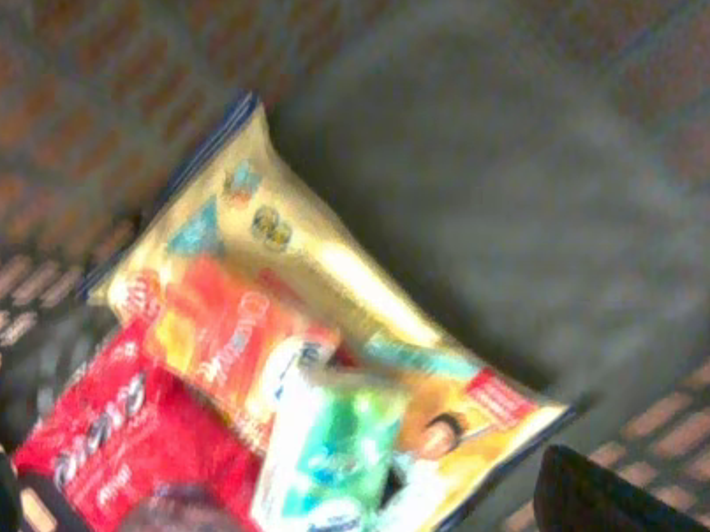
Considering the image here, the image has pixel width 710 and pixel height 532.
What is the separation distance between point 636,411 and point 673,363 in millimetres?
29

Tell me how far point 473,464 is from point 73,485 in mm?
200

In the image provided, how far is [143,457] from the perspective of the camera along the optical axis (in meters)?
0.261

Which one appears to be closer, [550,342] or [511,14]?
[550,342]

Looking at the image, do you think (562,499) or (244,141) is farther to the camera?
(244,141)

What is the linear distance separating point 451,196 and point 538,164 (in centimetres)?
4.7

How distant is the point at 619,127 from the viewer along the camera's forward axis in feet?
1.029

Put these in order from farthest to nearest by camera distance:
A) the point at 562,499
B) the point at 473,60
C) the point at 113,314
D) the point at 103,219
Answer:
1. the point at 473,60
2. the point at 113,314
3. the point at 103,219
4. the point at 562,499

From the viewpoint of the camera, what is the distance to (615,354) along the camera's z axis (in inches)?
11.83

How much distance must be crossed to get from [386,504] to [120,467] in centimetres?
13.0

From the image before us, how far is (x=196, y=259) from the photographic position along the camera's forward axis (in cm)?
25.5

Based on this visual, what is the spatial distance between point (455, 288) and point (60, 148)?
0.652 feet

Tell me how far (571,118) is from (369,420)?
19.3 cm

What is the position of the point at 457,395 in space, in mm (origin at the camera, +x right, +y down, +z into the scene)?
(46, 59, 268)

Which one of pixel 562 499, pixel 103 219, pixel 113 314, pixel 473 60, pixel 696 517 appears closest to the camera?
pixel 562 499

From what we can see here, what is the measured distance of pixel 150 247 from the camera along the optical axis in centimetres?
26.6

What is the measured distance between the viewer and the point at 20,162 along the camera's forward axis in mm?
190

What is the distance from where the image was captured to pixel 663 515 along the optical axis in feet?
0.249

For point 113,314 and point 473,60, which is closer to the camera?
point 113,314

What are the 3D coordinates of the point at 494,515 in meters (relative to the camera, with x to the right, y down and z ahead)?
(0.067, 0.122, 0.285)

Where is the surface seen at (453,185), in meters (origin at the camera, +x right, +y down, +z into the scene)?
(0.050, -0.042, 0.310)

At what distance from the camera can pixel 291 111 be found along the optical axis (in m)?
0.316

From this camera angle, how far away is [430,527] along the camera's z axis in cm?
27.3
